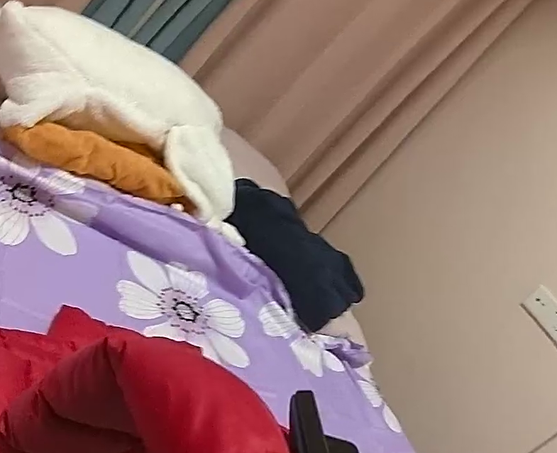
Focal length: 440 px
How far is the spot at (300, 61) from where the picture was taken? Tell me briefly.
Approximately 1.504 metres.

closer to camera: the navy garment at (296, 258) or the orange garment at (90, 159)? Tell me briefly.
It looks like the orange garment is nearer.

Is the white fleece at (111, 95) more distant from the camera than 0.33 metres?
Yes

Can you tell me which is farther away, the spot at (539, 106) or the spot at (213, 190)? Tell me briefly.
The spot at (539, 106) lies farther out.

the spot at (382, 351) further than 0.8 metres from cam
Yes

Guess how far the spot at (119, 222) is from the lens. Tell me briefly.
0.657 metres, roughly.

Camera distance of the spot at (536, 398)? Tell me briefly.
It's 1.018 metres away.

the depth at the spot at (304, 204)? Tell me briefly.
1.861 metres.

